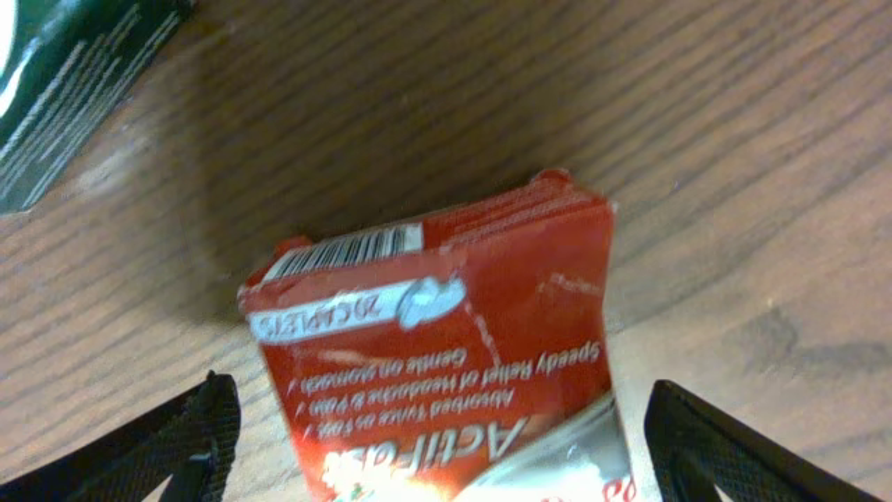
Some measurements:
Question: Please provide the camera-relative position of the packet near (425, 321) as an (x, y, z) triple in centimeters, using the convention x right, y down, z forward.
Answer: [-0.3, 1.2, 7.5]

